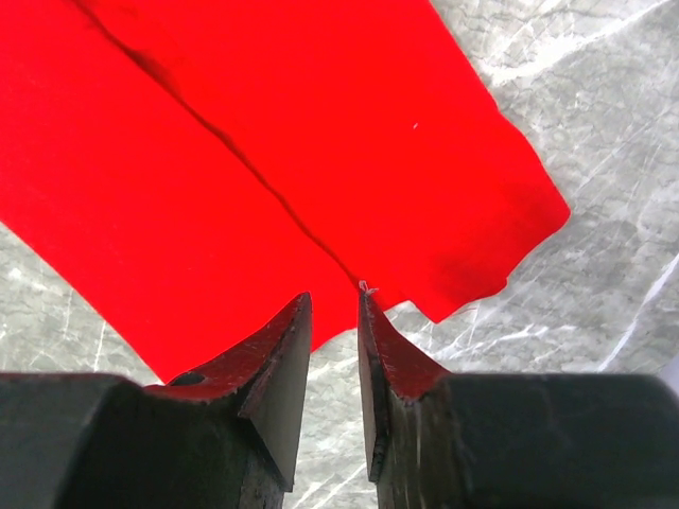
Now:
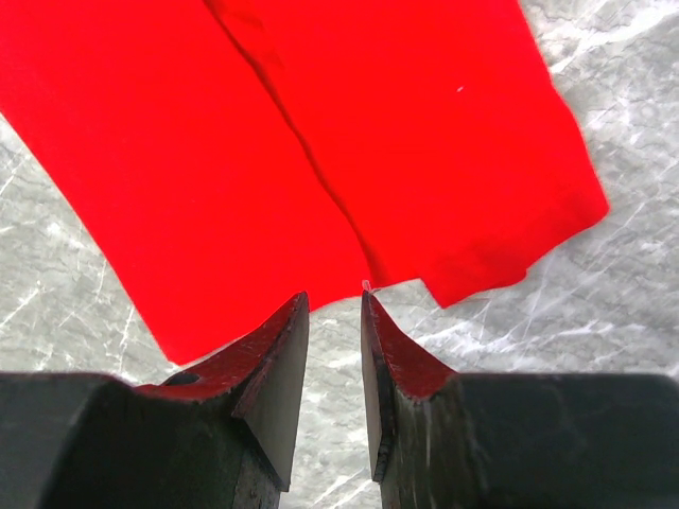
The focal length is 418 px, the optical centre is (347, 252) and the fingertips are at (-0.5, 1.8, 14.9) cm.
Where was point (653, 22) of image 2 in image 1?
[555, 58]
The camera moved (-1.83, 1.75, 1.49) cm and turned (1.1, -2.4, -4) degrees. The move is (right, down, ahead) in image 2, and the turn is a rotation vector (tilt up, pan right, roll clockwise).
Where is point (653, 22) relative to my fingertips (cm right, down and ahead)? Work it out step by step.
Match in image 1: (555, 58)
Lens distortion: small
Corrected for the turn = (555, 58) rotated by (-1.1, 2.4, 4) degrees = (589, 79)
Shift in x = 589 - 653 = -64 px
Pixels from centre = 589 - 347 = 242 px
Depth = (focal length * move right - pixels from centre * move ahead) / shift = (418 * (-1.83) - 242 * 1.49) / (-64) = (-764.94 - 360.58) / (-64) = -1125.52 / (-64) = 17.6 cm
Right of the camera ~ 13.0 cm
Down from the camera ~ -9.7 cm
Offset = (right, down, depth) - fingertips = (13.0, -9.7, 17.6) - (-0.5, 1.8, 14.9) = (13.5, -11.5, 2.7) cm
Would the fingertips close on that exact spot? no
